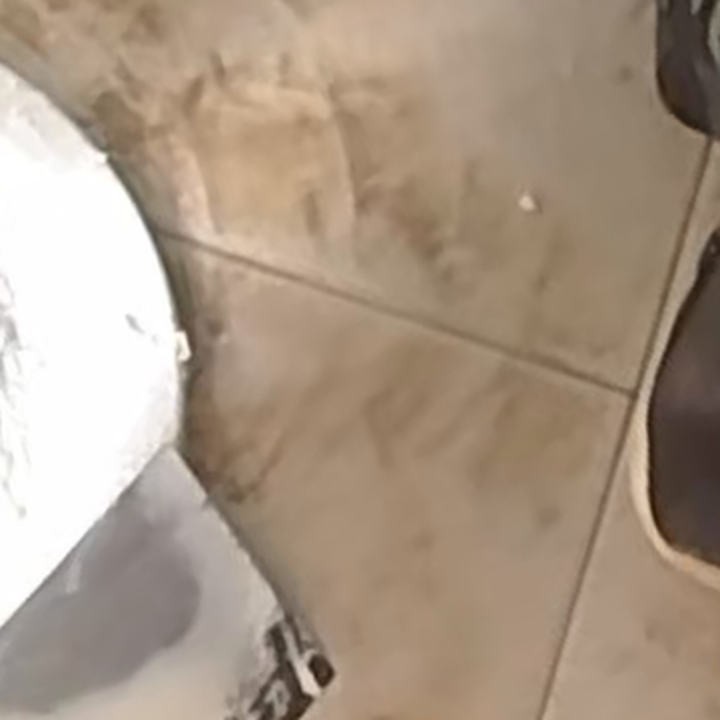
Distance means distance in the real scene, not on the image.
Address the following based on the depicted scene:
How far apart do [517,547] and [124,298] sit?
169 mm

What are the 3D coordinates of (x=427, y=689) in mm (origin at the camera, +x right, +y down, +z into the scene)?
(24, 116, 557)

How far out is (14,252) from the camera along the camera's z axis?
0.57 meters

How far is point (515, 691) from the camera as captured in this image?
56.0cm

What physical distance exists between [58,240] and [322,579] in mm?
157

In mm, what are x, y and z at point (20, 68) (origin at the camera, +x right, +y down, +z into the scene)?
(-134, -115, 607)

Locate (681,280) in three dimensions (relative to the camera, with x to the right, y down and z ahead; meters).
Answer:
(0.122, -0.030, 0.609)

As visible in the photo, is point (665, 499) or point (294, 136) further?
point (294, 136)

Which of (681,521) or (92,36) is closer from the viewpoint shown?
(681,521)

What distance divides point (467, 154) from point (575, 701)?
0.699 ft

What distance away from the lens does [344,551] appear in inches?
22.30

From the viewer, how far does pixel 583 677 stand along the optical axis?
1.852ft

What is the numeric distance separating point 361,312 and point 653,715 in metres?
0.18

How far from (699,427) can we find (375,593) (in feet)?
0.42

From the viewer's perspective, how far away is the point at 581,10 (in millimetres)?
648

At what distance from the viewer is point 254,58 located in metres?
0.62

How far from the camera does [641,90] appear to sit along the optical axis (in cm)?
63.8

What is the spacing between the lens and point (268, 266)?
59.7 cm

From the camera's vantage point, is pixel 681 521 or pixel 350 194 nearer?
pixel 681 521

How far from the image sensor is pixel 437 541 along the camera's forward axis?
572 mm

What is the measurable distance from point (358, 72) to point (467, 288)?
99 mm
